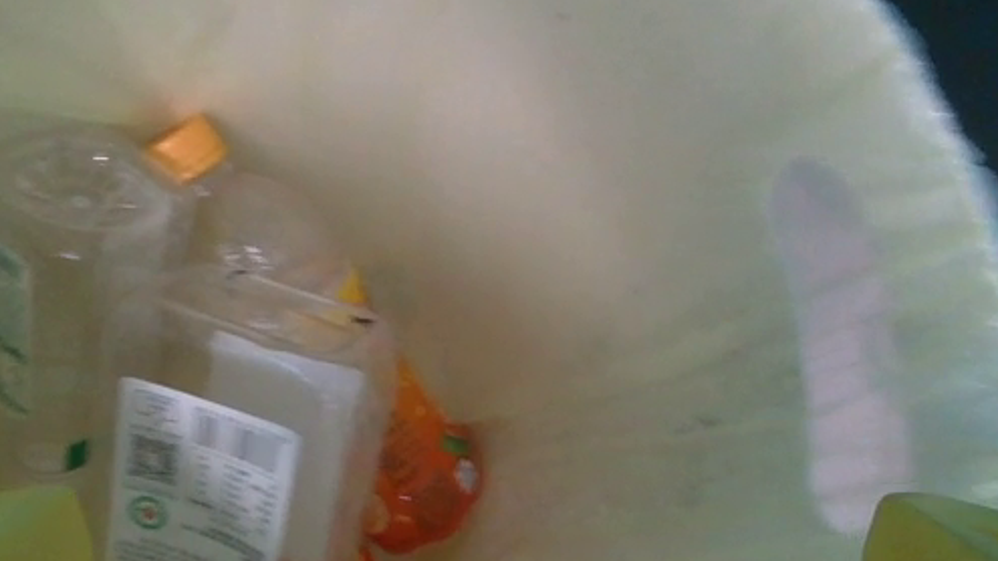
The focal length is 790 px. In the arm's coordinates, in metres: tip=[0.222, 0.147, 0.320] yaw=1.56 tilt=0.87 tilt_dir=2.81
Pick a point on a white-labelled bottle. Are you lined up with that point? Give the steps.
White-labelled bottle: at (214, 515)
Going straight down, the gripper lands at: (286, 521)
Gap right in the image ≈ -0.021 m
Gap up in the image ≈ 0.002 m
Image right, in the arm's axes = (cos(yaw), sin(yaw)) = (cos(1.56), sin(1.56)) = (0.011, 1.000)
Image up, in the arm's axes = (-sin(yaw), cos(yaw)) = (-1.000, 0.011)
Move = gap right × image right + gap up × image up = -0.021 × (0.011, 1.000) + 0.002 × (-1.000, 0.011) = (-0.002, -0.021) m
Goal = tip + move = (0.222, 0.147) + (-0.002, -0.021) = (0.220, 0.126) m
Length of the move = √((-0.002)² + (-0.021)²) = 0.021 m
Lined up (within 0.02 m)? 0.021 ≥ 0.02, so no
